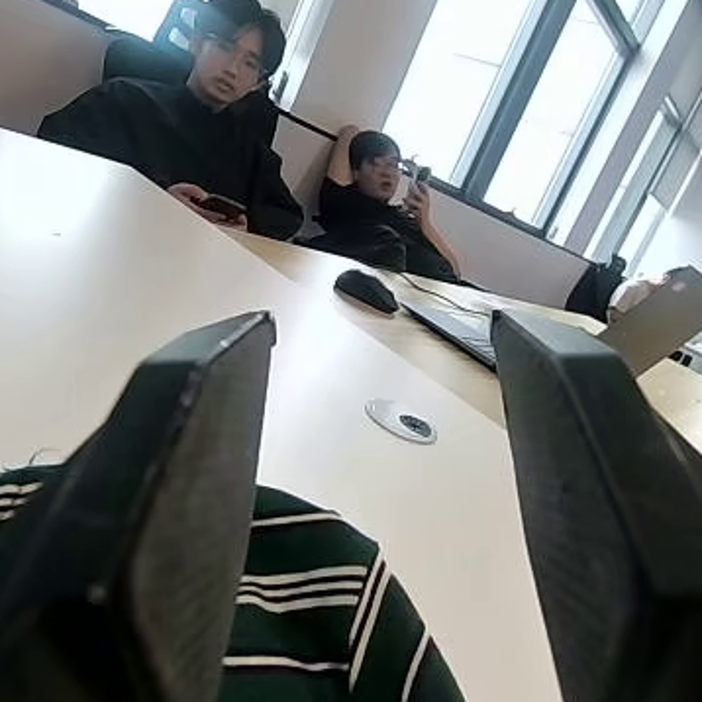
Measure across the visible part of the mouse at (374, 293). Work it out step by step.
Real size ≈ 10.0 cm
Edge pixels: (339, 277), (399, 305)
Size in the image = √((399 - 339)² + (305 - 277)²) = 66 px
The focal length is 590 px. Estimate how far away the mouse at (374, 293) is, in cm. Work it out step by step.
Depth = focal length · real size / size in the image = 590 · 10.0 / 66 = 89.4 cm
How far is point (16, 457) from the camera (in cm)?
24.4
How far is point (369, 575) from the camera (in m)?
0.204
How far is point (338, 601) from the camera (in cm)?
19.6
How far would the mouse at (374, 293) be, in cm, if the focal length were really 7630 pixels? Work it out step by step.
Depth = focal length · real size / size in the image = 7630 · 10.0 / 66 = 1156.1 cm
